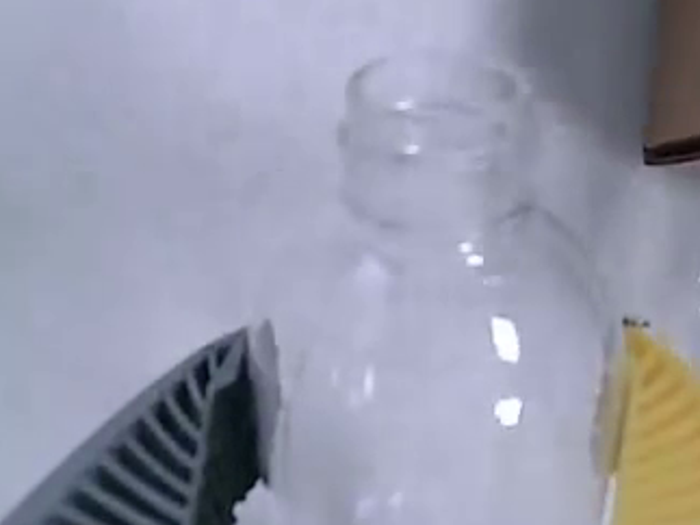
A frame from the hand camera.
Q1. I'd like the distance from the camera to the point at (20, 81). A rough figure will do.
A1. 0.19 meters

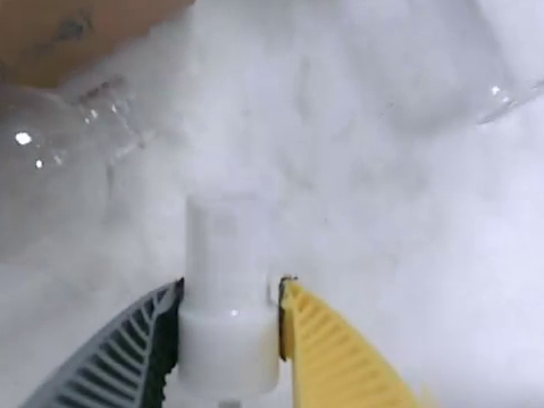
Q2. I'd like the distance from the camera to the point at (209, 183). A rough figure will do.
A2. 0.17 meters

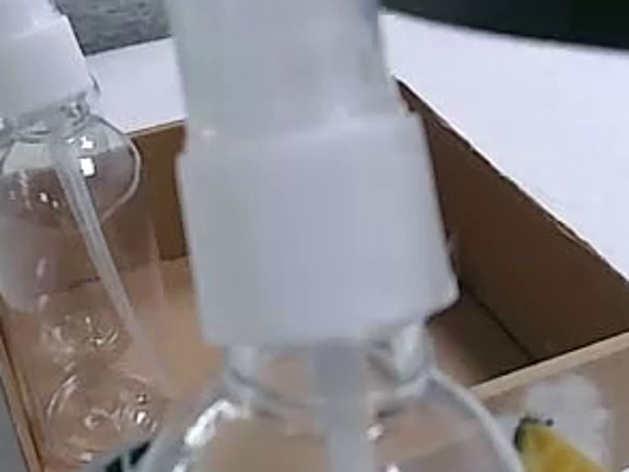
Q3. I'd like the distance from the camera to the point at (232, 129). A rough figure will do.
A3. 0.12 meters

